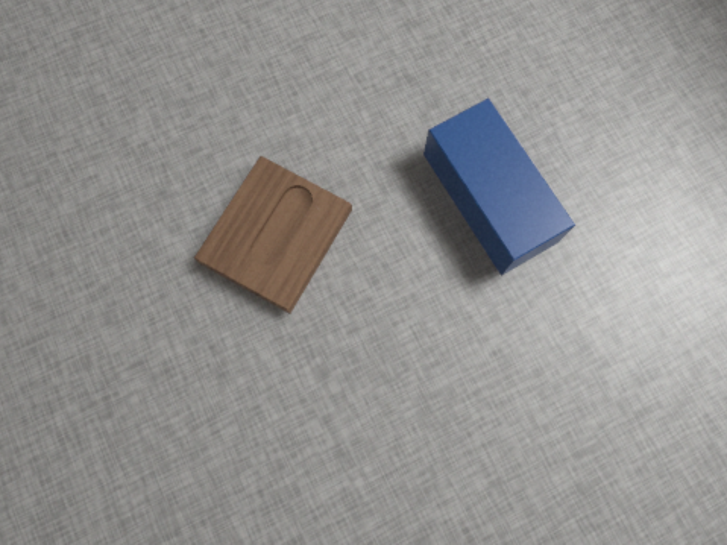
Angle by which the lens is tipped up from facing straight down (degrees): 14
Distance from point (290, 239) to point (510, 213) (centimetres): 13.4
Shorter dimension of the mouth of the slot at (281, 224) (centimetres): 1.9
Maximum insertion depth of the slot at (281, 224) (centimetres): 0.4
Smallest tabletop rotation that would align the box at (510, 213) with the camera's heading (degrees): 29
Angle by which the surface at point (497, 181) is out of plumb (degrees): 90
